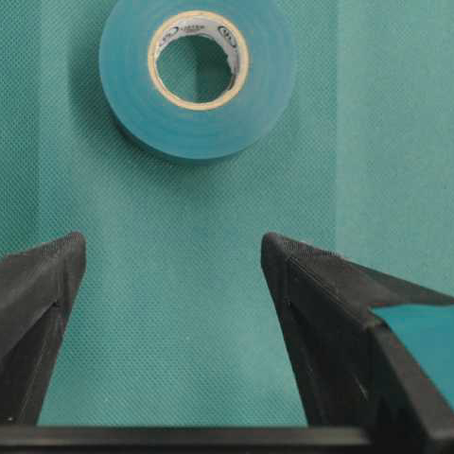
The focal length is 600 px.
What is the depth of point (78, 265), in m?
0.16
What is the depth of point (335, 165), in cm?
23.6
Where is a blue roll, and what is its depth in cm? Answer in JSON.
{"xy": [180, 130], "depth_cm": 21.7}
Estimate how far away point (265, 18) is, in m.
0.22
